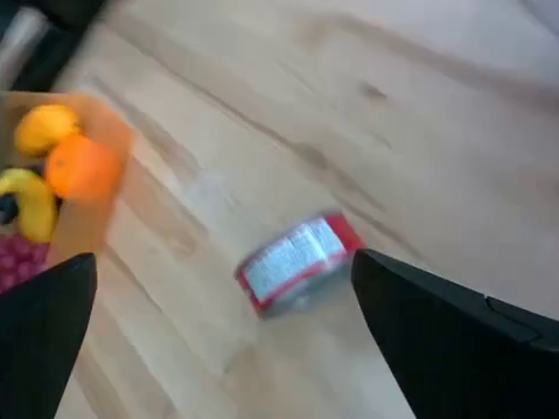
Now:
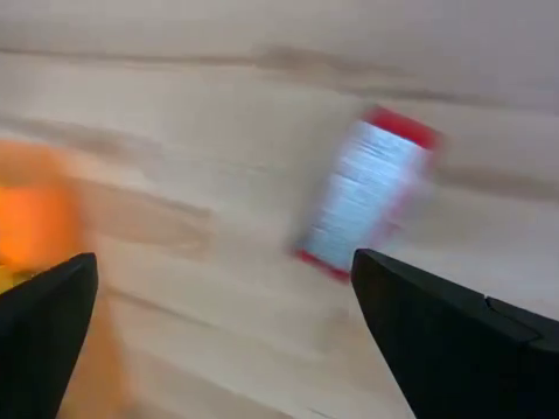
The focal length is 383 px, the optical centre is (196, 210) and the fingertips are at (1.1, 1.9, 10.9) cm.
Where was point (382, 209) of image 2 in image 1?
[300, 271]
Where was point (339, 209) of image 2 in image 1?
[274, 256]
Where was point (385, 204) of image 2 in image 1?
[303, 269]
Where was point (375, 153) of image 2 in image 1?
[314, 234]
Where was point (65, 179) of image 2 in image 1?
[126, 153]
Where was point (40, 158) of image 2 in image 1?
[118, 128]
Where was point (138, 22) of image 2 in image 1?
[235, 78]
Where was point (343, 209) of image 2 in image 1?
[277, 258]
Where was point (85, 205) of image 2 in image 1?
[127, 179]
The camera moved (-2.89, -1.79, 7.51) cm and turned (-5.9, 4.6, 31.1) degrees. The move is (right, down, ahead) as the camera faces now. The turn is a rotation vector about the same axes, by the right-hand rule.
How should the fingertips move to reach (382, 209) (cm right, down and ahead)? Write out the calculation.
Same point in image 1: (300, 271)
Lens distortion: small
Corrected for the turn = (300, 271) rotated by (5.9, -4.6, -31.1) degrees = (274, 179)
Parallax in x = 274 − 382 = -108 px
Pixels from centre = 274 − 196 = 78 px
Depth = (focal length × move right − pixels from centre × move ahead) ÷ parallax = (383 × (-2.89) − 78 × 7.51) ÷ (-108) = (-1106.87 − 585.78) ÷ (-108) = -1692.65 ÷ (-108) = 15.7 cm
Right of the camera = (x − centre x) × depth ÷ focal length = (382 − 196) × 15.7 ÷ 383 = 7.6 cm
Down from the camera = (y − centre y) × depth ÷ focal length = (209 − 210) × 15.7 ÷ 383 = 0.0 cm
From the fingertips = (right, down, depth) − fingertips = (7.6, 0.0, 15.7) − (1.1, 1.9, 10.9) = (6.5, -1.9, 4.8) cm
Is that point where the fingertips would close? no
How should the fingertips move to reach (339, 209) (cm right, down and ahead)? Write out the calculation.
Same point in image 1: (274, 256)
Lens distortion: small
Corrected for the turn = (274, 256) rotated by (5.9, -4.6, -31.1) degrees = (246, 180)
Parallax in x = 246 − 339 = -93 px
Pixels from centre = 246 − 196 = 50 px
Depth = (focal length × move right − pixels from centre × move ahead) ÷ parallax = (383 × (-2.89) − 50 × 7.51) ÷ (-93) = (-1106.87 − 375.5) ÷ (-93) = -1482.37 ÷ (-93) = 15.9 cm
Right of the camera = (x − centre x) × depth ÷ focal length = (339 − 196) × 15.9 ÷ 383 = 5.9 cm
Down from the camera = (y − centre y) × depth ÷ focal length = (209 − 210) × 15.9 ÷ 383 = 0.0 cm
From the fingertips = (right, down, depth) − fingertips = (5.9, 0.0, 15.9) − (1.1, 1.9, 10.9) = (4.8, -1.9, 5.0) cm
Is that point where the fingertips would close? no
